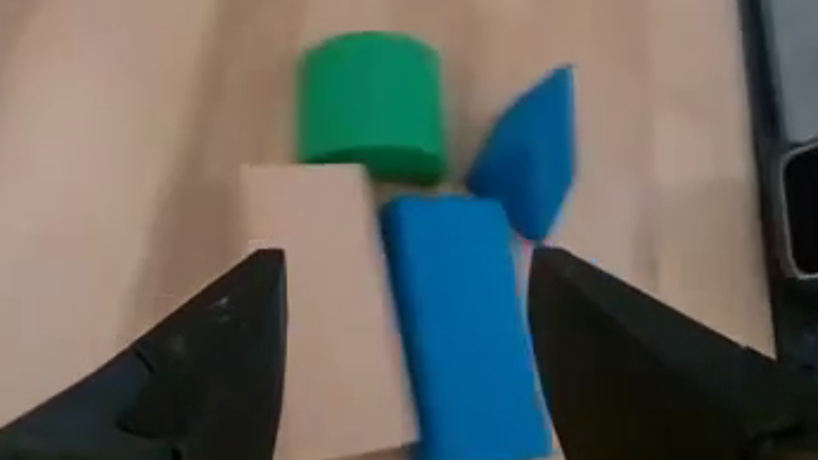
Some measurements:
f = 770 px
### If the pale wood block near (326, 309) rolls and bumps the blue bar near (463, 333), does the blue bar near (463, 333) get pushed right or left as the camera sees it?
Right.

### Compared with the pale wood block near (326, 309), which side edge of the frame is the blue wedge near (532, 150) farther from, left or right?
Left.

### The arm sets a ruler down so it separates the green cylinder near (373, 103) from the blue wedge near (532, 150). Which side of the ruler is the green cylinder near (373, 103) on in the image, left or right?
Left.

